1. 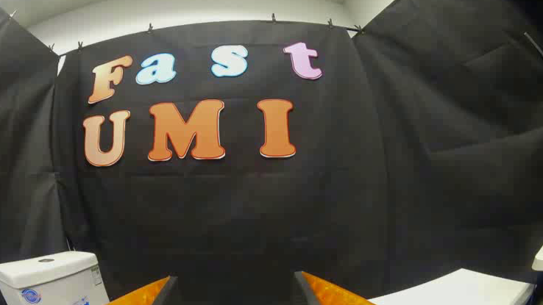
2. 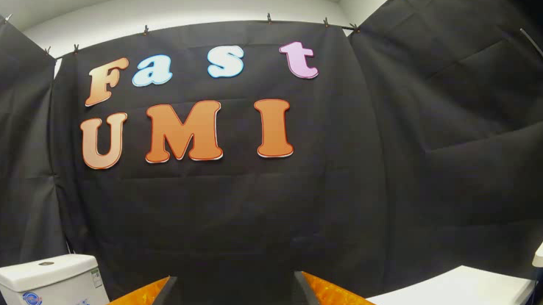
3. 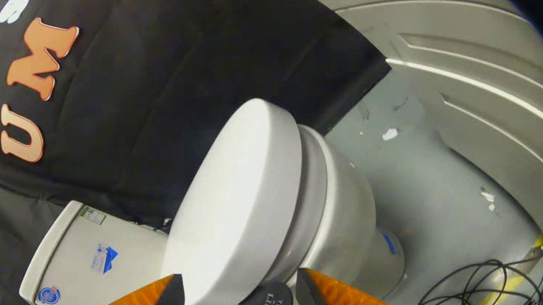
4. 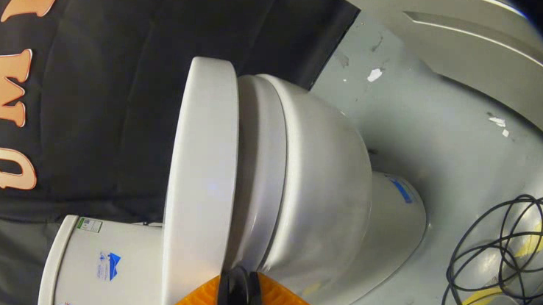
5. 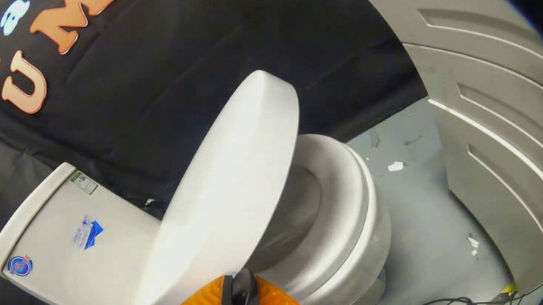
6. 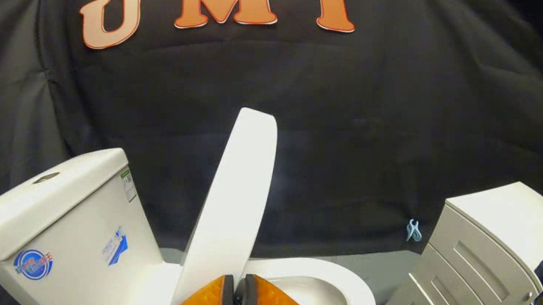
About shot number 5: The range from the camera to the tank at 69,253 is 0.31 m.
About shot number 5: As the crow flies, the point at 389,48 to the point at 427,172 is 0.64 m.
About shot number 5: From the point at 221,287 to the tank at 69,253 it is 0.44 m.
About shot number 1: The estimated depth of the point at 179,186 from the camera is 1.16 m.
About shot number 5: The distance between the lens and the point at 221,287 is 0.11 m.
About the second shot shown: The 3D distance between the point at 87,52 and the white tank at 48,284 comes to 1.95 m.
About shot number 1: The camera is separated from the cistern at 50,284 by 0.32 m.
